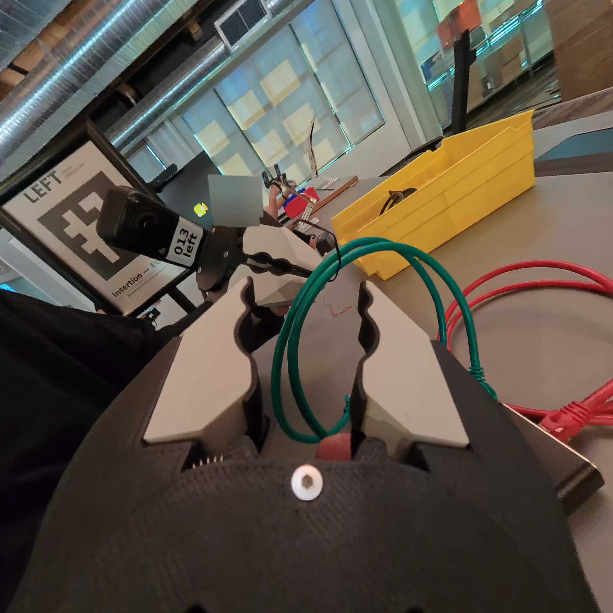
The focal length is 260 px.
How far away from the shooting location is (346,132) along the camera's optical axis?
4614 millimetres

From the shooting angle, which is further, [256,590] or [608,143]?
[608,143]

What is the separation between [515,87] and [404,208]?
5800mm

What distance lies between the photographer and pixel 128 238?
0.191m

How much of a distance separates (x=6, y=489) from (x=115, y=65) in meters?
3.821

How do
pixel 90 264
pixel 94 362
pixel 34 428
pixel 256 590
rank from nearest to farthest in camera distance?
1. pixel 256 590
2. pixel 34 428
3. pixel 94 362
4. pixel 90 264

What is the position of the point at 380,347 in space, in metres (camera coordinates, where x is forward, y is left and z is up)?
(0.087, -0.025, -0.014)

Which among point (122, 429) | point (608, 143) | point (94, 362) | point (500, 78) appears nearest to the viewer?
point (122, 429)

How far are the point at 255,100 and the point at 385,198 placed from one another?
16.287ft

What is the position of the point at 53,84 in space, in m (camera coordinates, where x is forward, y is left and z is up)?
(2.384, 2.349, 2.056)

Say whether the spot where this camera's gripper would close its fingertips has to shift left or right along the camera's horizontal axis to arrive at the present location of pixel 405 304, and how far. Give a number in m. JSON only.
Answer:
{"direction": "right", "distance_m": 0.137}

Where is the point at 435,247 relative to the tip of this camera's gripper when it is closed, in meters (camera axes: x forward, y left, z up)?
(0.265, -0.209, 0.081)

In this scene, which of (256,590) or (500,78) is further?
(500,78)

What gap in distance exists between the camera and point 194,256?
0.250 m

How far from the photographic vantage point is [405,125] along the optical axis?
4.567 meters

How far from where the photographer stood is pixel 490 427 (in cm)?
6.4

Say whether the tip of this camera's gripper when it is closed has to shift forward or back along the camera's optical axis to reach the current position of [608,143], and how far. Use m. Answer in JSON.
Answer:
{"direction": "forward", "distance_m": 0.214}

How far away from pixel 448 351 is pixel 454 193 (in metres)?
0.384

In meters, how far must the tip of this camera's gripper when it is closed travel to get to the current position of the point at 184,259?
0.148

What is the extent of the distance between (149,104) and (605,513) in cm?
510.8

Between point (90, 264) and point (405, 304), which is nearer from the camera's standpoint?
point (405, 304)

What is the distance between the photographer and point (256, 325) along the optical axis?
325 millimetres

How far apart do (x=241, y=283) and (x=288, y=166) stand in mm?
5239

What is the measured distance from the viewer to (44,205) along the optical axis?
0.476 meters

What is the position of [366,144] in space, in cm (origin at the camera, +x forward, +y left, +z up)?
(467.7, -109.4, 294.6)

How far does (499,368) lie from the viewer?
0.214 metres

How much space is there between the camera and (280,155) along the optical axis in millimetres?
4612
